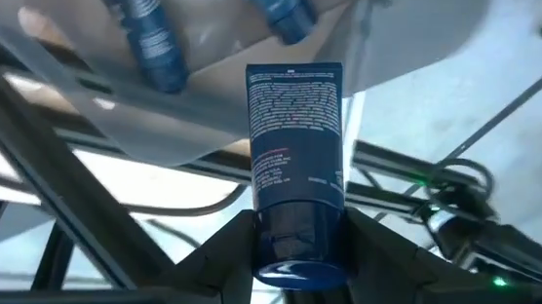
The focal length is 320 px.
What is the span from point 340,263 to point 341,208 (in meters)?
0.017

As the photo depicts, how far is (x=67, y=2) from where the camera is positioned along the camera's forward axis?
0.631 ft

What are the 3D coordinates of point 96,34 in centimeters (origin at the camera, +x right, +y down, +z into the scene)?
(-11.5, -7.7, 20.8)

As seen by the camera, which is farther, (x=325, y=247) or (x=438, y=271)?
(x=325, y=247)

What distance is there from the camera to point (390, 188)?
1.251ft

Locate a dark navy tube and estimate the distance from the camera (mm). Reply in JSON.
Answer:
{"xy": [294, 148], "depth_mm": 101}

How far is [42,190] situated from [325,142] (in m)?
0.128

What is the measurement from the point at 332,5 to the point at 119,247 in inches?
7.33

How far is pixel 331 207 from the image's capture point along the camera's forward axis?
9.4 cm

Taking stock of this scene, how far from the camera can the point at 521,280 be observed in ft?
0.976

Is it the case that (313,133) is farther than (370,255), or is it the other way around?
(313,133)

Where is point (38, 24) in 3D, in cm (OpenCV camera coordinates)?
(-14.6, -8.0, 19.7)

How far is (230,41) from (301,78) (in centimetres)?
12.3

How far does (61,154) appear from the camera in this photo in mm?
149

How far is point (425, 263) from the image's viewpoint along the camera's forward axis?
6.5 cm

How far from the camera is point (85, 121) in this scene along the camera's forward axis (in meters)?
0.244

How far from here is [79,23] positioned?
0.201 metres

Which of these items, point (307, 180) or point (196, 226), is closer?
point (307, 180)
